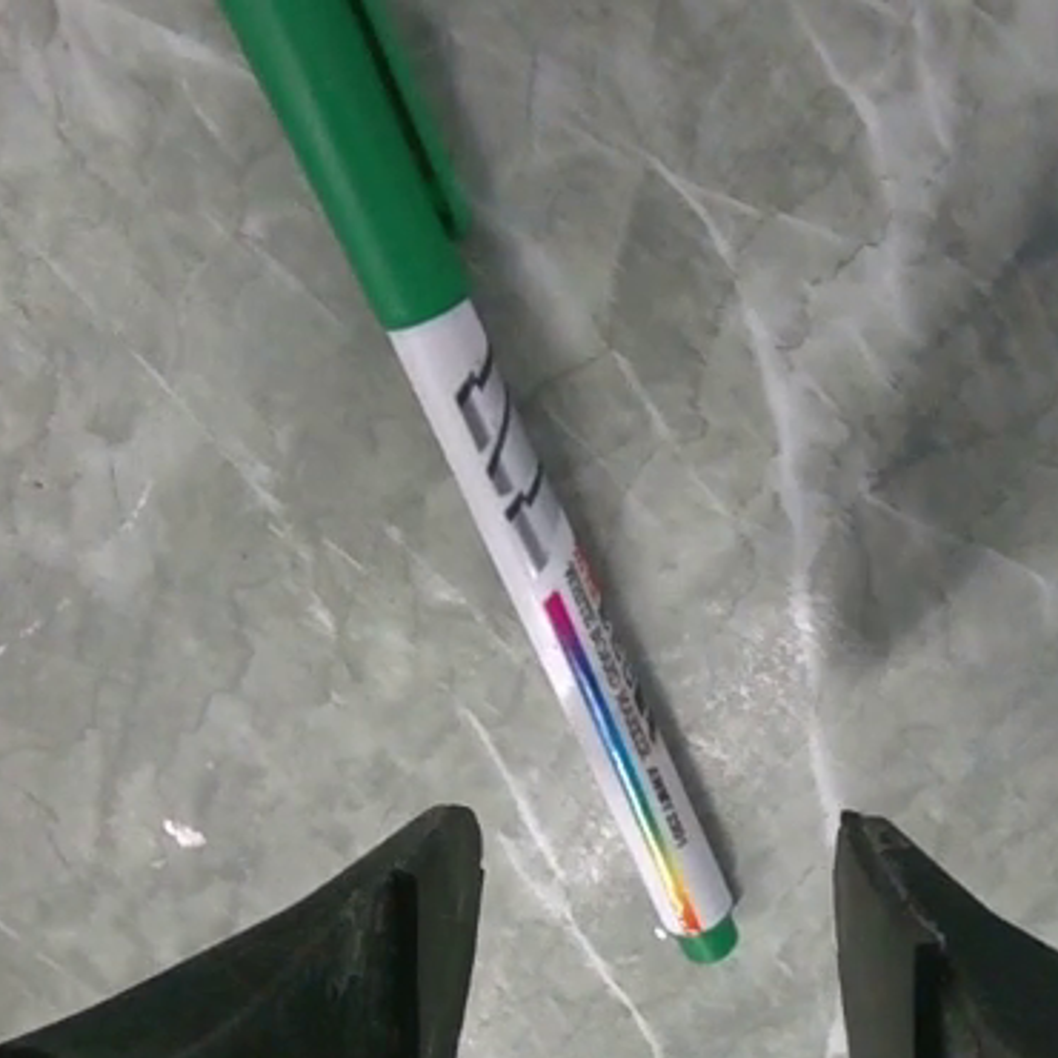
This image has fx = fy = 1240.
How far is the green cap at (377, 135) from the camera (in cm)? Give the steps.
Actual size ≈ 1.4 cm
Edge pixels: (304, 170), (423, 114)
Size in the image = √((423 - 304)² + (170 - 114)²) = 132 px
Depth = focal length · actual size / size in the image = 1240 · 1.4 / 132 = 13.2 cm
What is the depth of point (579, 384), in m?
0.147
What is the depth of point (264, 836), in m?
0.186
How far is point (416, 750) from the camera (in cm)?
17.7
